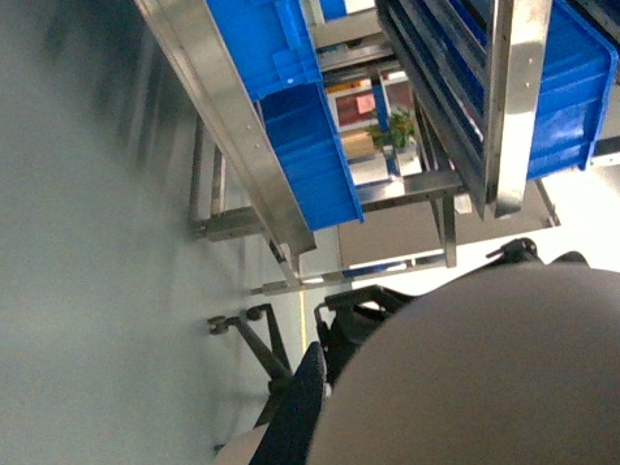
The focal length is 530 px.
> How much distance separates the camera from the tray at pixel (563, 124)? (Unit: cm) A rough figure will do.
Approximately 121 centimeters.
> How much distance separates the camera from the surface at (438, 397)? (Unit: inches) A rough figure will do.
Depth: 3 inches.
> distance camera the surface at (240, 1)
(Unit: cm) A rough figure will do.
About 91 centimeters from the camera.
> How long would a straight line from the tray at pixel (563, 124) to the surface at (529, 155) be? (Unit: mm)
The distance is about 100 millimeters.
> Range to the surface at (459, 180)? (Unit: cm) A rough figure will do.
It's about 162 centimeters away.
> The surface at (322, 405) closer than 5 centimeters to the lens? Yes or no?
no
